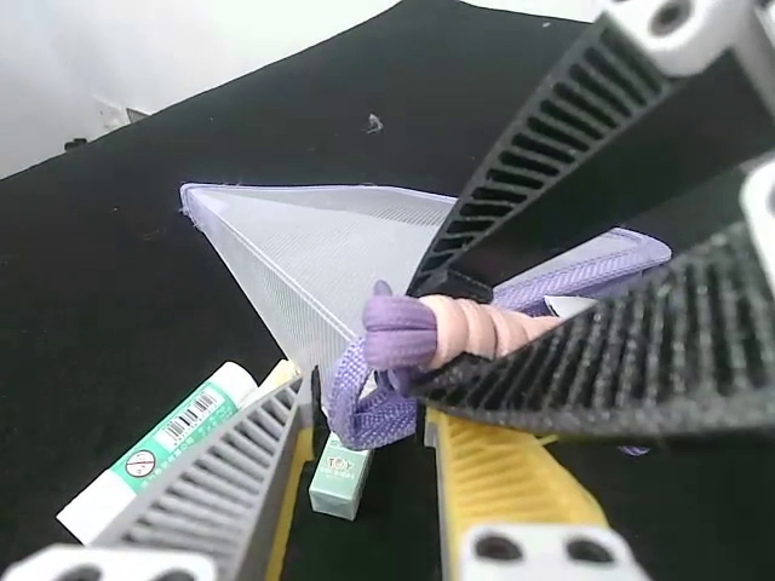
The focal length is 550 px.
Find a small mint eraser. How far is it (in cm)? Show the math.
Location: (339, 473)
Opposite edges: (316, 471), (364, 484)
Span in pixels = sqrt((364 - 316)^2 + (484 - 471)^2) = 50 px
True span ≈ 1.8 cm
Distance from the camera = focal length * true span / span in pixels = 550 * 1.8 / 50 = 19.8 cm
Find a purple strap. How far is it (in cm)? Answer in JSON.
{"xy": [357, 398], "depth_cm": 13.3}
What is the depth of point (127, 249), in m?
0.355
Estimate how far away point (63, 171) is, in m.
0.443
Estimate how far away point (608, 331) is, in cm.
7.6
